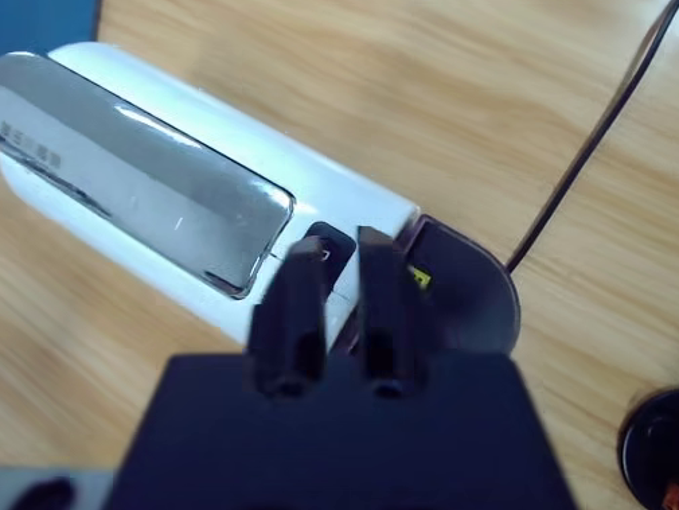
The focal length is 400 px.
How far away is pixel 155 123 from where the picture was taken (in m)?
0.18

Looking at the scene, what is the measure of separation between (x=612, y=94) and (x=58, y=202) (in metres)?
0.42

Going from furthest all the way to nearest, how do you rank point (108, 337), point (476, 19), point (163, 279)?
point (108, 337) → point (476, 19) → point (163, 279)

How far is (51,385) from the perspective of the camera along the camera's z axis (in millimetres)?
422

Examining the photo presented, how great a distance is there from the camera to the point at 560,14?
0.36m

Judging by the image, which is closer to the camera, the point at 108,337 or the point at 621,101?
the point at 621,101

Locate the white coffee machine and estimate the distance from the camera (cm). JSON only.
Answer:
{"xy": [167, 202], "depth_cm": 16.8}

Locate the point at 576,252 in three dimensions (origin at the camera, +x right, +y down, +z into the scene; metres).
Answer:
(0.205, -0.002, 0.345)

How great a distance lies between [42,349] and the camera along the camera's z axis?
1.400ft

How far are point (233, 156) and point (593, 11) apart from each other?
1.227 ft

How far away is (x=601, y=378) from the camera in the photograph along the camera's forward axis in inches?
13.21

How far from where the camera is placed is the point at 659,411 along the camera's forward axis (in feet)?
1.05

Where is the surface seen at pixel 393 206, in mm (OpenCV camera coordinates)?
(24, -21, 175)

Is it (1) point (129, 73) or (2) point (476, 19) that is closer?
(1) point (129, 73)

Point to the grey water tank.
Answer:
(468, 302)

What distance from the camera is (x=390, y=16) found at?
0.39m

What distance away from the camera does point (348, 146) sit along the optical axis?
0.39 meters

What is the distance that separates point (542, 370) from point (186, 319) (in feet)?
1.10

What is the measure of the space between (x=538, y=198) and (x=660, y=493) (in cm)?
25.8
